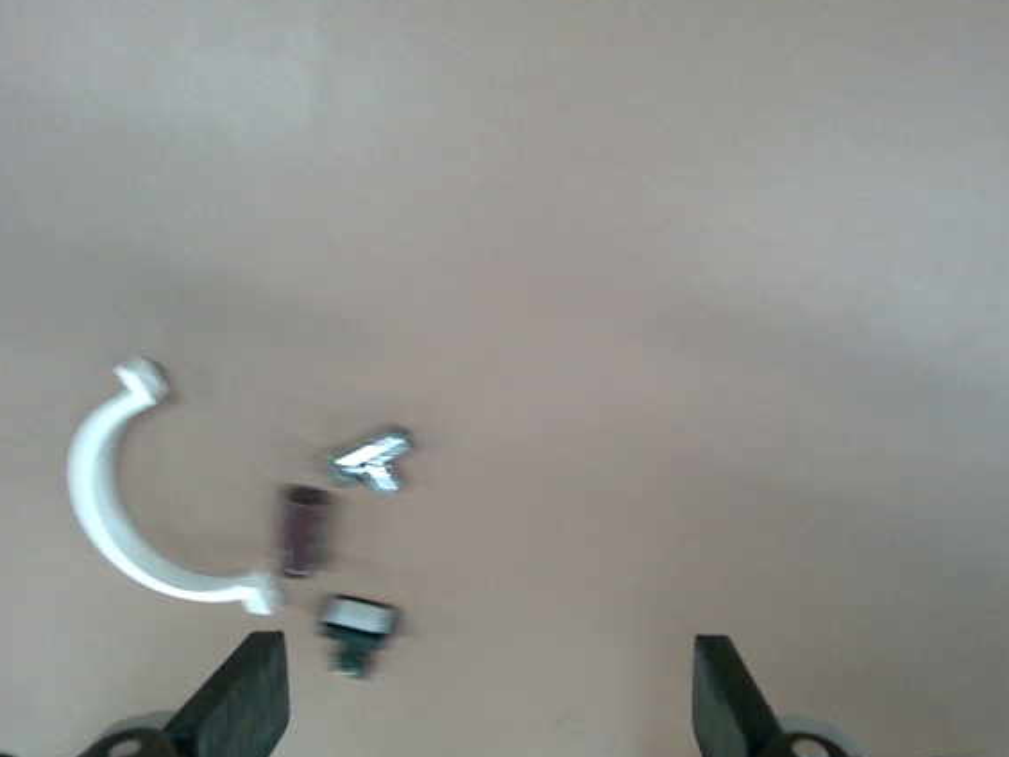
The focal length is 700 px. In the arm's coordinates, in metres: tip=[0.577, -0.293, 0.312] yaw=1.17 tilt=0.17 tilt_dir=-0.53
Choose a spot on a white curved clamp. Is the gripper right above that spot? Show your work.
White curved clamp: at (101, 512)
Where the gripper would land: (527, 384)
Error right in the image: about -0.307 m
Error up in the image: about -0.088 m
Image right, in the arm's axes = (cos(yaw), sin(yaw)) = (cos(1.17), sin(1.17)) = (0.390, 0.921)
Image up, in the arm's axes = (-sin(yaw), cos(yaw)) = (-0.921, 0.390)
Move = error right * image right + error up * image up = -0.307 * (0.390, 0.921) + (-0.088) * (-0.921, 0.390) = (-0.039, -0.317) m
Target = tip + move = (0.577, -0.293) + (-0.039, -0.317) = (0.538, -0.610) m
Length of the move = sqrt((-0.039)^2 + (-0.317)^2) = 0.319 m
Lined up (within 0.02 m)? 0.319 >= 0.02, so no
